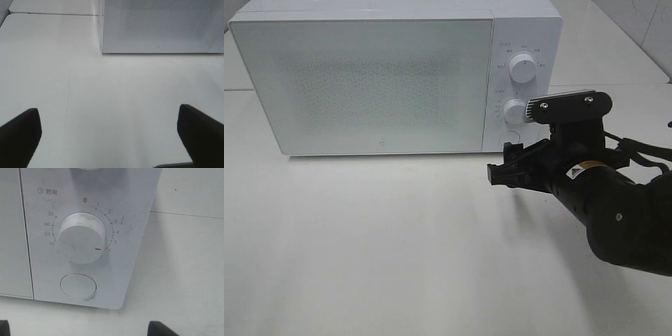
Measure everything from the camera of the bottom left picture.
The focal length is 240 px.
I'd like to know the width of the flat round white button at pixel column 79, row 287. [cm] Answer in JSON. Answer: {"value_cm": 3.5}
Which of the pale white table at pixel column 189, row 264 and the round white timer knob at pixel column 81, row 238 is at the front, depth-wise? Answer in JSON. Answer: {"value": "round white timer knob"}
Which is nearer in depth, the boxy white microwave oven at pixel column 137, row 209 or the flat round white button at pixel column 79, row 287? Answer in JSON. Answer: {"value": "boxy white microwave oven"}
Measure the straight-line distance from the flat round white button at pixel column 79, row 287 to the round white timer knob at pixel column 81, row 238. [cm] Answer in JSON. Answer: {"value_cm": 7.2}
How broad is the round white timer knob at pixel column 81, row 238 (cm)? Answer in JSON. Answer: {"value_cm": 3.5}
